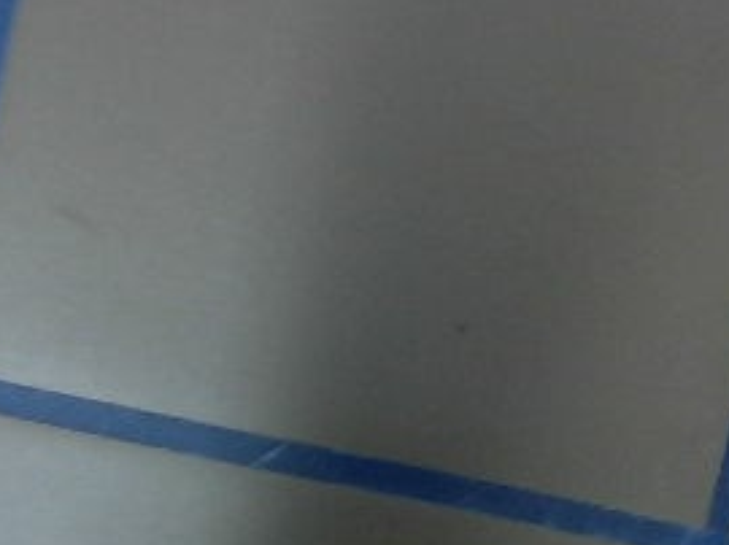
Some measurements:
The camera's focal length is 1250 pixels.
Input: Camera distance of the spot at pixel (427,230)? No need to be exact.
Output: 38 centimetres
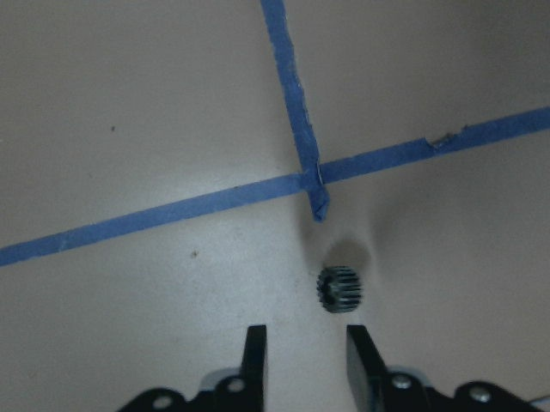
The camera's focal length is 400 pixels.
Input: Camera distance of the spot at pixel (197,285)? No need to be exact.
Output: 22 centimetres
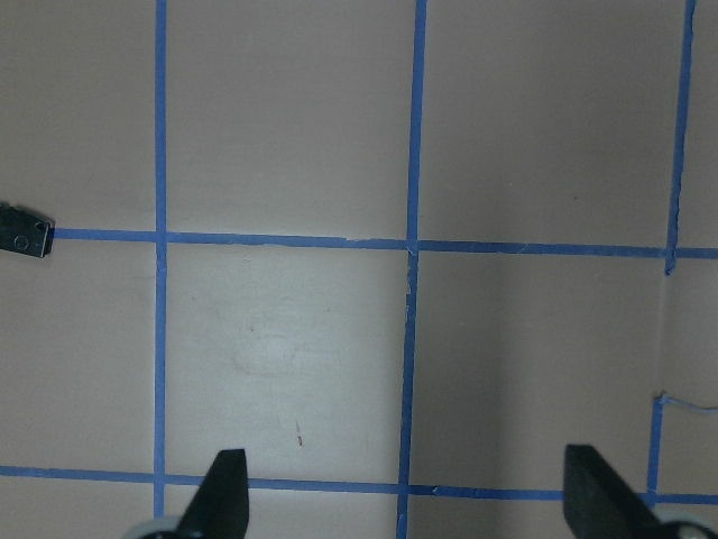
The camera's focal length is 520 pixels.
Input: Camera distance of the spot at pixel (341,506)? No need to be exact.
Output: 51 centimetres
